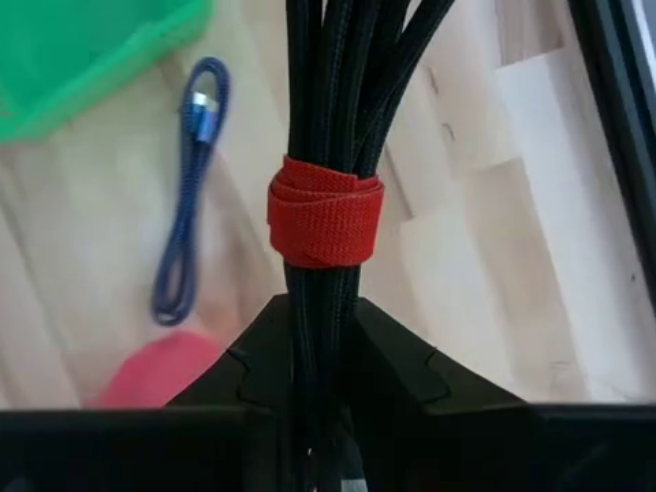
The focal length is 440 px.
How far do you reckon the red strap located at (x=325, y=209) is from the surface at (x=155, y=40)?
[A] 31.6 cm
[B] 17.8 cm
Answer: B
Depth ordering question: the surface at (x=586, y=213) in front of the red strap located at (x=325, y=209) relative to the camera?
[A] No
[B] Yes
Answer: A
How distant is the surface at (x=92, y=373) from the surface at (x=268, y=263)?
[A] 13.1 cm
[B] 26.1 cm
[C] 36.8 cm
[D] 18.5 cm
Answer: A
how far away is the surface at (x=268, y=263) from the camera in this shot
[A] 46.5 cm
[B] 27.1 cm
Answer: B
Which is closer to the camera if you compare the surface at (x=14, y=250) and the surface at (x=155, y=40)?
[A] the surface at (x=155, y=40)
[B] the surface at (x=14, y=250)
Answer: A
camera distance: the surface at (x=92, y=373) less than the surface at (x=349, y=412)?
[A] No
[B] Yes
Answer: A
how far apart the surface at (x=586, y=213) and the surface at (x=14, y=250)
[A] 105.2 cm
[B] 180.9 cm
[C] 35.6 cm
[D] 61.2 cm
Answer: C
